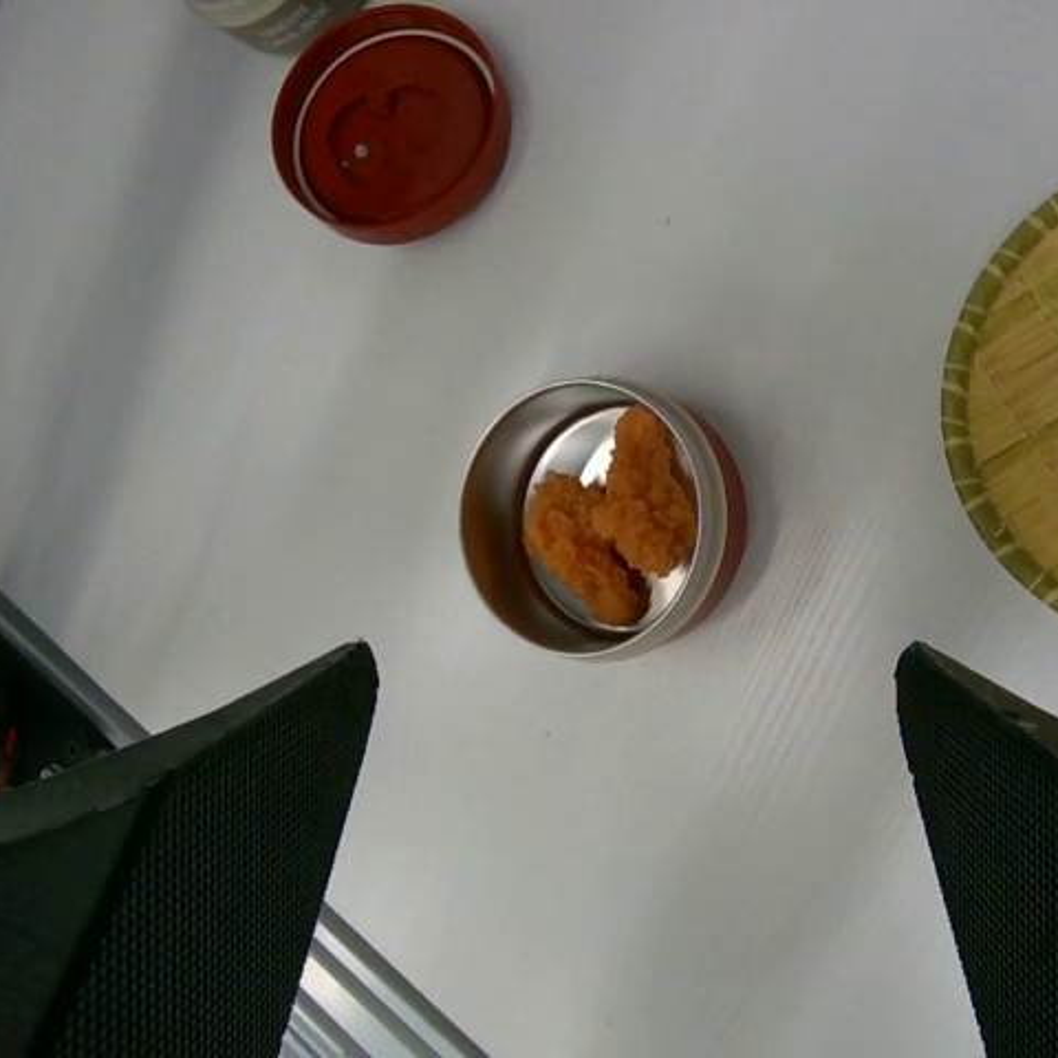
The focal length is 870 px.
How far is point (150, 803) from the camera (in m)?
0.081
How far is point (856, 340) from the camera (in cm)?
35.1
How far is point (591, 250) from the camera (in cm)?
40.0
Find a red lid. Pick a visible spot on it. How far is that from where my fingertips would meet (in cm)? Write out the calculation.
Where the fingertips would meet: at (630, 653), depth ≈ 14.9 cm
Red lid: at (391, 126), depth ≈ 42.2 cm
Forward = object depth - fingertip depth = 42.2 - 14.9 = 27.3 cm
Right of the fingertips ≈ -12.5 cm
Down from the fingertips ≈ -22.2 cm
Distance = √(forward² + right² + down²) = √(27.3² + (-12.5)² + (-22.2)²) = 37.3 cm
